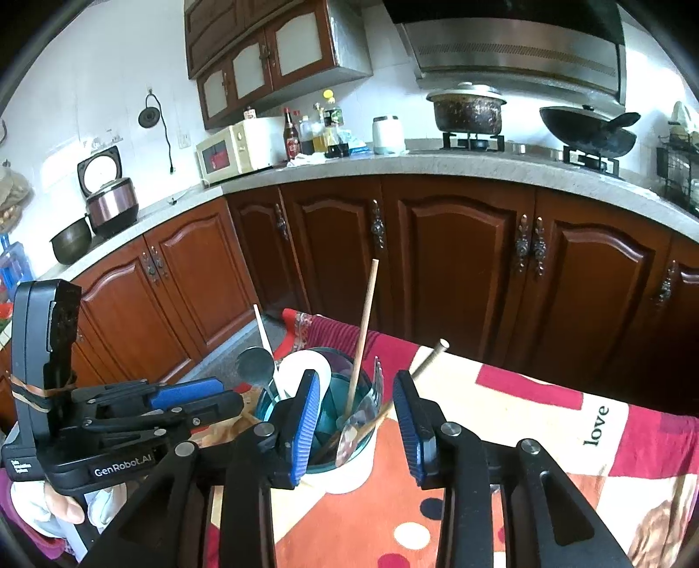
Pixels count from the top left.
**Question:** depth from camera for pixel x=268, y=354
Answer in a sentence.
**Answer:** That's 0.241 m.

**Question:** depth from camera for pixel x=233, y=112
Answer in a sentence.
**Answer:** That's 1.090 m.

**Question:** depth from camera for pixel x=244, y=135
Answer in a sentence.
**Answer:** That's 1.024 m.

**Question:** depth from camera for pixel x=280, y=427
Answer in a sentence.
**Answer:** That's 0.081 m.

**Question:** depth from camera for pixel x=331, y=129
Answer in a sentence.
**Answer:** That's 0.835 m.

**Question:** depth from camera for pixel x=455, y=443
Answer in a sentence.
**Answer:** That's 0.071 m.

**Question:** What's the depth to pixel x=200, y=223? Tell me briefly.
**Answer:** About 1.001 m from the camera.

